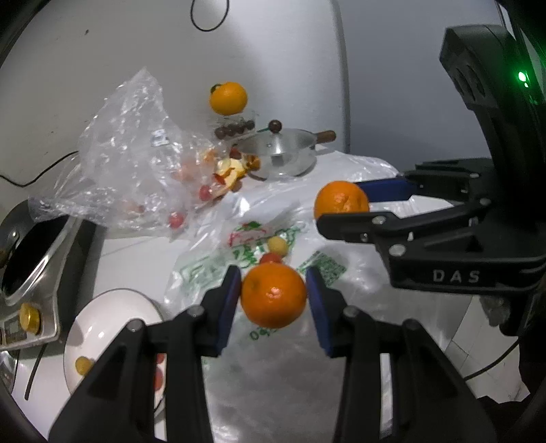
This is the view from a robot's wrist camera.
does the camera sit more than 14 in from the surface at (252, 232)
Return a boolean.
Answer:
false
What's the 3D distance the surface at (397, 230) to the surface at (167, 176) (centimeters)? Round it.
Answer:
Best guess: 32 cm.
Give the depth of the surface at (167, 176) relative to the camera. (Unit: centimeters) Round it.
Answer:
Roughly 30 cm.
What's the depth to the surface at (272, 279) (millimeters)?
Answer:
It's 109 mm away.
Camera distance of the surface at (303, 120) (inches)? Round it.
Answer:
I'd say 29 in.
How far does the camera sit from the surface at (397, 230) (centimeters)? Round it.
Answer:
9 cm, roughly.
